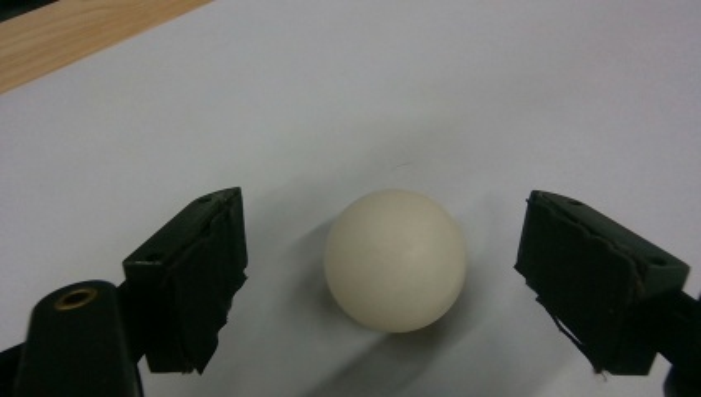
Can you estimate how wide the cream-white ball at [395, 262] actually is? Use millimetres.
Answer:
roughly 37 mm
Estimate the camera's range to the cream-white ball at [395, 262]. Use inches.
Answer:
roughly 3.4 in
